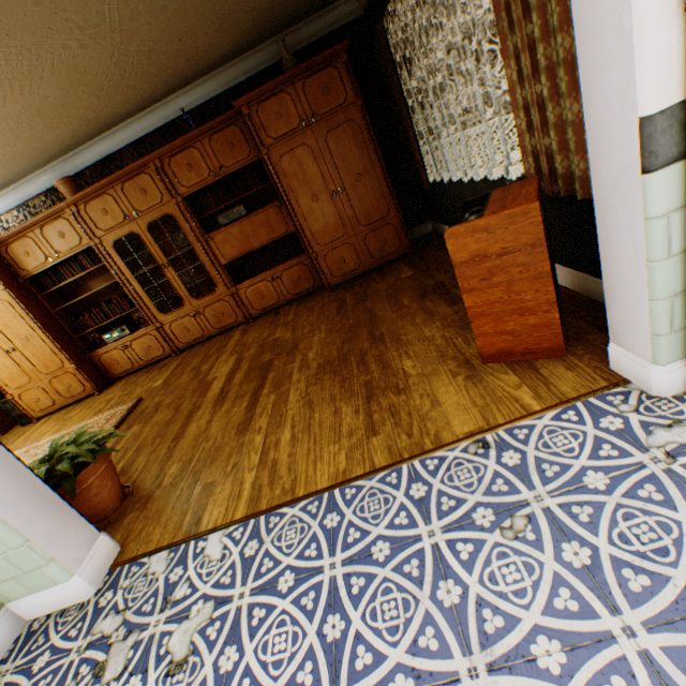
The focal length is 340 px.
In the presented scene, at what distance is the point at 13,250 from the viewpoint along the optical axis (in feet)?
16.2

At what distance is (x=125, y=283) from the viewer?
521 centimetres

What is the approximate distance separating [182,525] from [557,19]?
3236 mm

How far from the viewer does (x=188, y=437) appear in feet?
9.91

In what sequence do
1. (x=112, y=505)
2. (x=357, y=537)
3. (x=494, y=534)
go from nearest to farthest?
(x=494, y=534) → (x=357, y=537) → (x=112, y=505)

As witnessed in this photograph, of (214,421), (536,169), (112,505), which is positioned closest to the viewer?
(536,169)

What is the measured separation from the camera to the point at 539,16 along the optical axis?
1651 mm

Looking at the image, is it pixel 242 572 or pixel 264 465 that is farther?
pixel 264 465

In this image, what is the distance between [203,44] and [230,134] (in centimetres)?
89

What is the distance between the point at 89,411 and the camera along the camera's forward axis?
5.08 meters

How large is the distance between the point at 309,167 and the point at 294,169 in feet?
0.64

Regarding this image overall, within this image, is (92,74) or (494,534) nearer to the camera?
(494,534)

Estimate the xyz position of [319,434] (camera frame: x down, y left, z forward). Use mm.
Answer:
(606, 152, 2270)

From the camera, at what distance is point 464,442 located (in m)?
1.72

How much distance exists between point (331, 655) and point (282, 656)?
0.65ft

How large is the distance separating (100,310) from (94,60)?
341 centimetres

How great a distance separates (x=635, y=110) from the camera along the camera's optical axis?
41.9 inches

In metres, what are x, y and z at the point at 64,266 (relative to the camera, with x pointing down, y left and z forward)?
(-1.15, 4.18, 5.16)

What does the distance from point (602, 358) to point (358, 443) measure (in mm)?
1399

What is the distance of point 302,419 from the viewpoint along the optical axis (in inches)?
98.7

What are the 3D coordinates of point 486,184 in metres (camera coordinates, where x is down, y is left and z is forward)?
(-1.45, -1.32, 3.15)

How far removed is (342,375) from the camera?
2.82 meters

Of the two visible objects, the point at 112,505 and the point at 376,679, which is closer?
the point at 376,679
